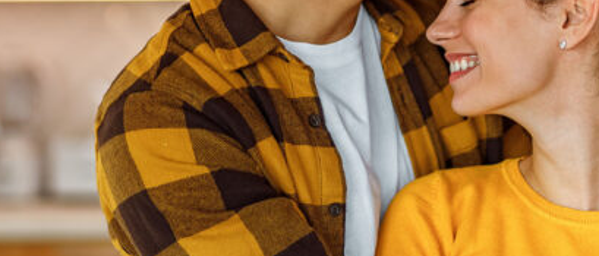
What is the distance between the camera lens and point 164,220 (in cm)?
142

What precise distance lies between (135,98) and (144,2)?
10.5ft

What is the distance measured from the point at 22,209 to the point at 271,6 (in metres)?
2.79

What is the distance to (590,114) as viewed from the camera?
5.14 ft

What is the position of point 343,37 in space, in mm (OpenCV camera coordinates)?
(59, -122, 1743)

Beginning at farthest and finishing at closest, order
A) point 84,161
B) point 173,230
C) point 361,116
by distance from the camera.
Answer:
point 84,161
point 361,116
point 173,230

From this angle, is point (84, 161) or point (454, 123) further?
point (84, 161)

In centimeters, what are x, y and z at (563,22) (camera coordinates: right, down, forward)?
(31, -12, 152)

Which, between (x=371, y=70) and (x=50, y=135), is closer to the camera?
(x=371, y=70)

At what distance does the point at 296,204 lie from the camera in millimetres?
1534

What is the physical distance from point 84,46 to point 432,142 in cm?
312

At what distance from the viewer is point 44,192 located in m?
4.62

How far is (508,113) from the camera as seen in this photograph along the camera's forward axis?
157 cm

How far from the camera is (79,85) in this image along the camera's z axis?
4725mm

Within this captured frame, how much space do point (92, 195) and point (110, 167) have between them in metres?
3.05

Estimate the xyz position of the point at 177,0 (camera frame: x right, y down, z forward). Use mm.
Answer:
(-419, -441, 4484)

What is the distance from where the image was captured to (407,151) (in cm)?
172

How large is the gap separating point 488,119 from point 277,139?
387mm

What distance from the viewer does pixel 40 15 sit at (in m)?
4.71

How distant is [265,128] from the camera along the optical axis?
5.06 ft

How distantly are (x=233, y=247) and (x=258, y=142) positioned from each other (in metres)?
0.16

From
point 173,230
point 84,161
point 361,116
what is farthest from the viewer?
point 84,161

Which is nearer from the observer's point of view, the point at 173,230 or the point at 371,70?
the point at 173,230
